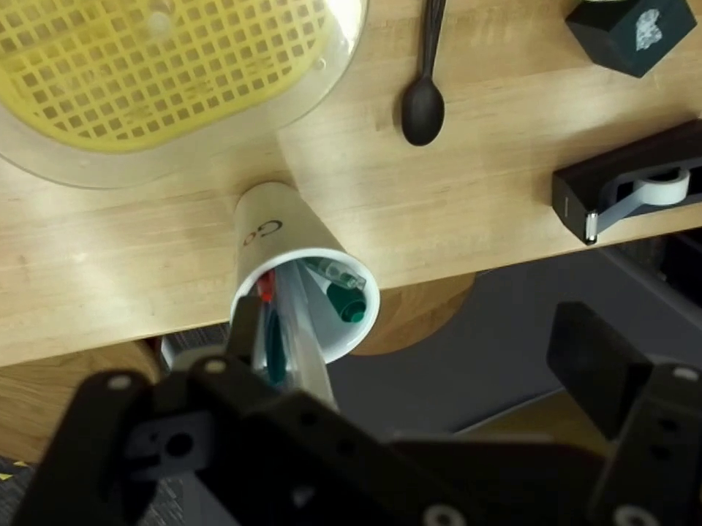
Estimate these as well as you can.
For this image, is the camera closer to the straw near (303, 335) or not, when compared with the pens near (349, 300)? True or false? True.
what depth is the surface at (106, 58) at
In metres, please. 0.323 m from the camera.
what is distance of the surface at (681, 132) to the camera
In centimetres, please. Looks like 48.3 cm.
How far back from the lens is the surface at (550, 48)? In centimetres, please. It's about 42.5 cm away.
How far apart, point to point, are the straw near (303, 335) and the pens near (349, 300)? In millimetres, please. Somewhere around 55 mm.
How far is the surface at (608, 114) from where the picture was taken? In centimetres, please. Somewhere near 47.1 cm.
